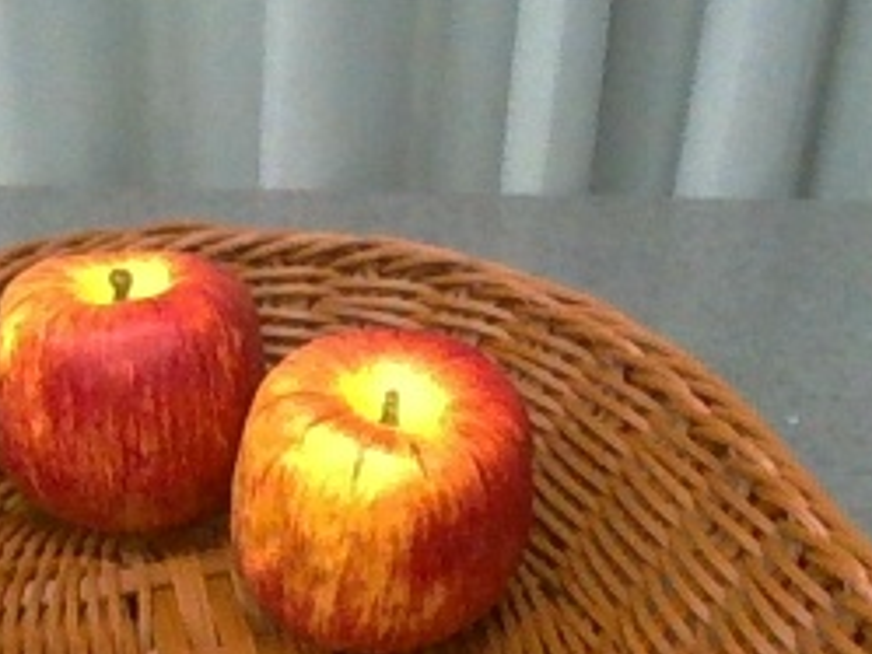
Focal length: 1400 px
The apple at column 383, row 480 sits 28.7 cm from the camera.
Side to side, the width of the apple at column 383, row 480 is about 6.4 cm.
